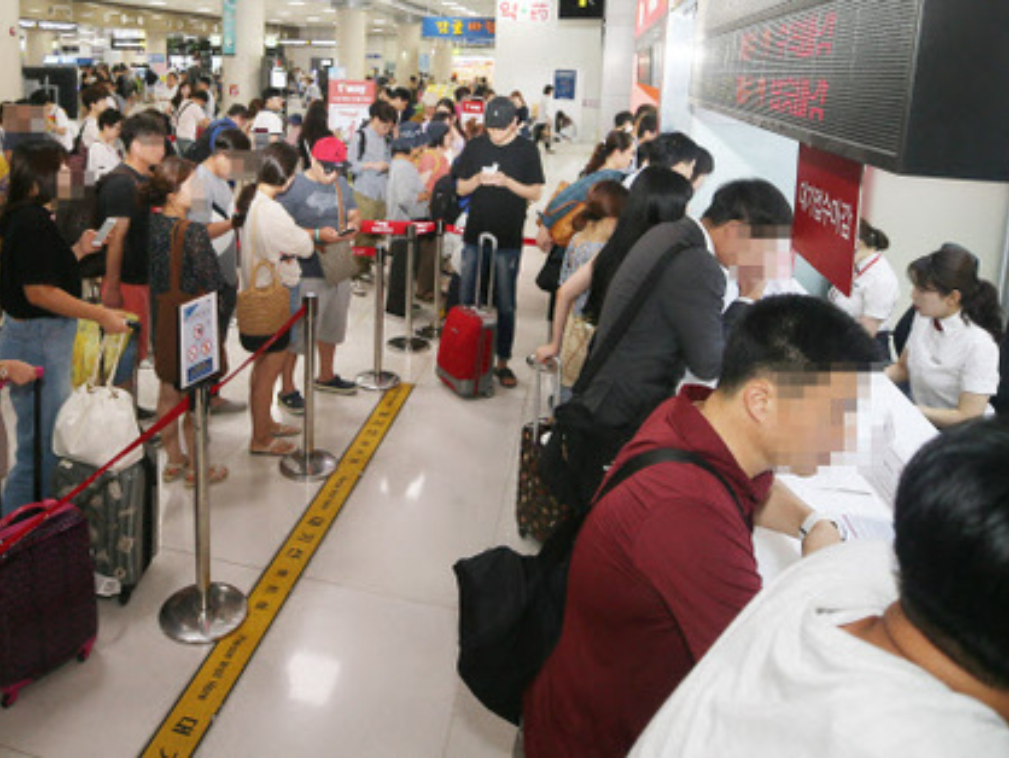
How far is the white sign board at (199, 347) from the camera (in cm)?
342.8
